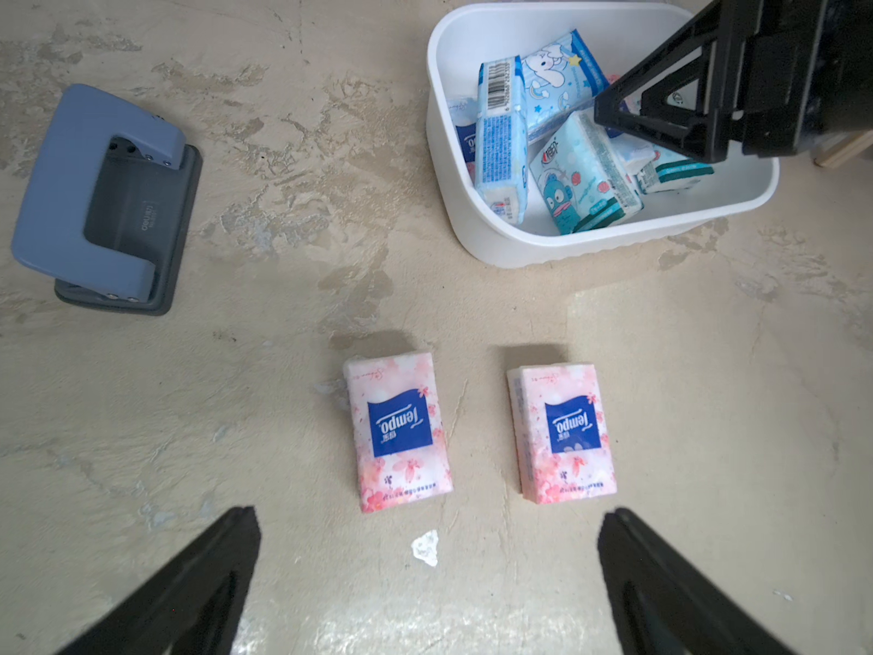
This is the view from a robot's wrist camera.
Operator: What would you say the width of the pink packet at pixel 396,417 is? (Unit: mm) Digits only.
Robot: 47
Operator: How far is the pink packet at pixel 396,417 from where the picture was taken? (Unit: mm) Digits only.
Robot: 196
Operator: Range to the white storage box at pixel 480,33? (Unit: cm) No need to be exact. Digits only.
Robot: 25
